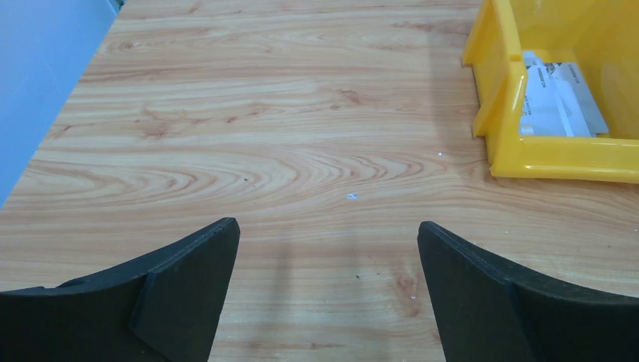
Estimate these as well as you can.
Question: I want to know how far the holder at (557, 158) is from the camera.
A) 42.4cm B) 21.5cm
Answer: B

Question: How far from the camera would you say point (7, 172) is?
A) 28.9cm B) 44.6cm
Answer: A

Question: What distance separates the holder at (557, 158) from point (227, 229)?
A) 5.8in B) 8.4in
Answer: B

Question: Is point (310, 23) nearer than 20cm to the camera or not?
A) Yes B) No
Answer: B

